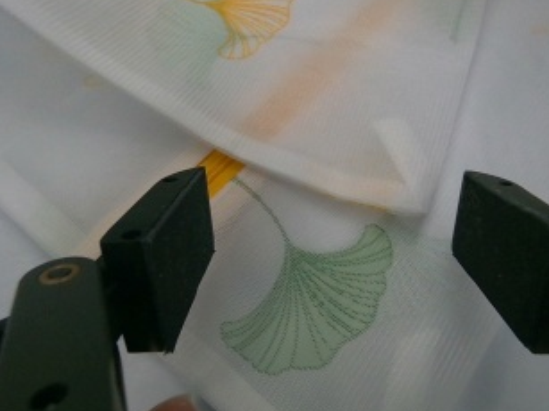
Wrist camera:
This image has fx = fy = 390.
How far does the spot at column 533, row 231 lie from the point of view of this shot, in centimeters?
7.0

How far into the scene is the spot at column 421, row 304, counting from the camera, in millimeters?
103

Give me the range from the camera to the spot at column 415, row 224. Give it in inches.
4.4

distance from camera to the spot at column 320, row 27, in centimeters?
14.4

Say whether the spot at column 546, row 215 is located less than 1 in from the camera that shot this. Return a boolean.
false

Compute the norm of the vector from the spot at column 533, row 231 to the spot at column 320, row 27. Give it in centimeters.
10.9

